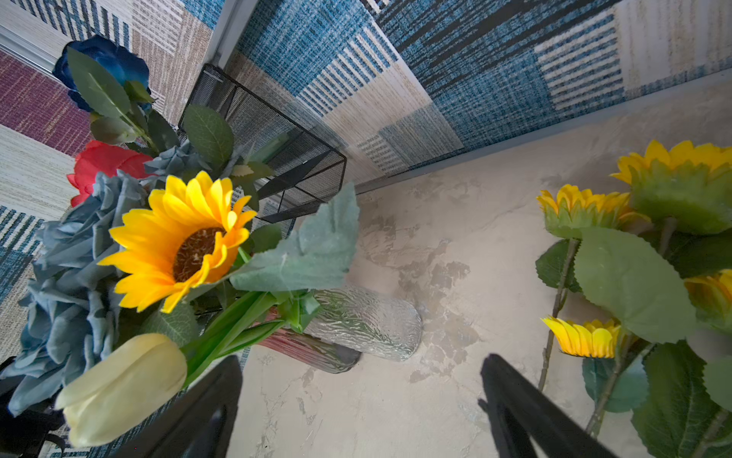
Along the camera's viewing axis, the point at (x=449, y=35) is 32.9 centimetres out.
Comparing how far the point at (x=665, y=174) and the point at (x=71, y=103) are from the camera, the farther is the point at (x=71, y=103).
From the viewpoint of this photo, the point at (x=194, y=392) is 7.5 centimetres away.
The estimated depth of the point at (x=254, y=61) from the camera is 44.1 centimetres.
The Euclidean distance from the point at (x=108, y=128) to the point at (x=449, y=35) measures 40.0 centimetres.
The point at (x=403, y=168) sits 58.4 centimetres from the camera.
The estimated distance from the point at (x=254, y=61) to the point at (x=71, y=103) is 51.8 centimetres.
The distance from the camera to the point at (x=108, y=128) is 26.1 centimetres.
